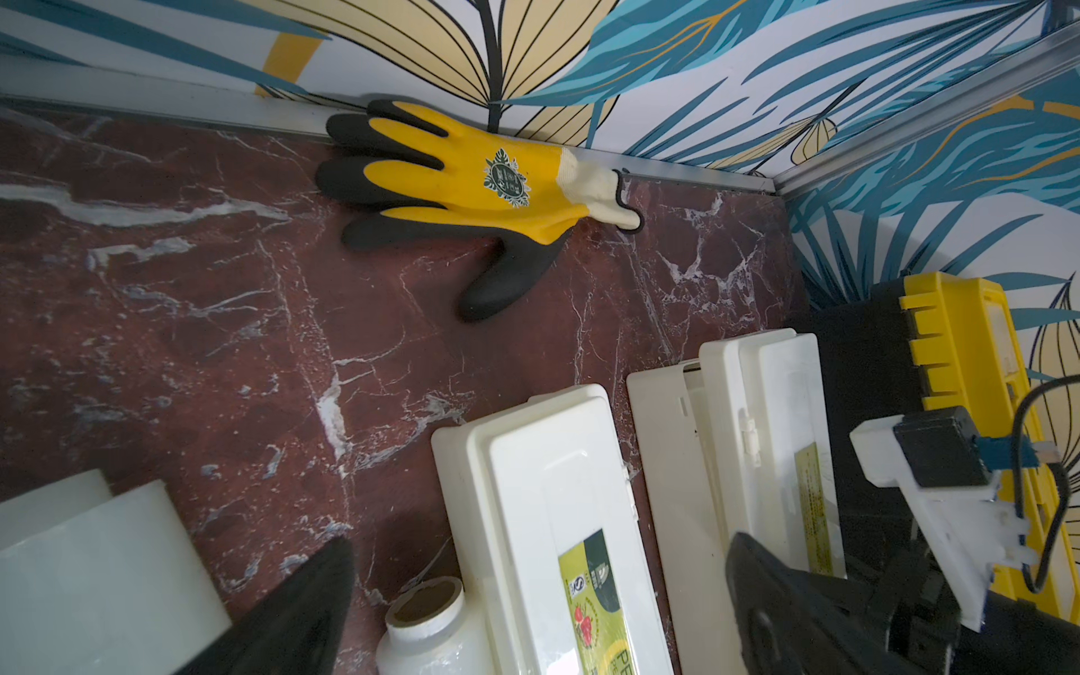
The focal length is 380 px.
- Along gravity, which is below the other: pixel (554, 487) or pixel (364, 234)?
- pixel (364, 234)
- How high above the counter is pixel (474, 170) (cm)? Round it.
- roughly 2 cm
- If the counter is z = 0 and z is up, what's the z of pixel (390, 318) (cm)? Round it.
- roughly 0 cm
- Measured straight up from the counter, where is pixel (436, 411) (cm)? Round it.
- roughly 0 cm
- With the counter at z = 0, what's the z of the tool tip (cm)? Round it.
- roughly 16 cm
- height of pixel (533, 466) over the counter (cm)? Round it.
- roughly 9 cm
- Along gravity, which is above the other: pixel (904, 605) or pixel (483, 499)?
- pixel (904, 605)
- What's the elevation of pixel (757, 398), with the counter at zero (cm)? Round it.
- roughly 11 cm
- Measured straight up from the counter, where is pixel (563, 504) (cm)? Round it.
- roughly 9 cm
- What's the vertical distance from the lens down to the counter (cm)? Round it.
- roughly 25 cm
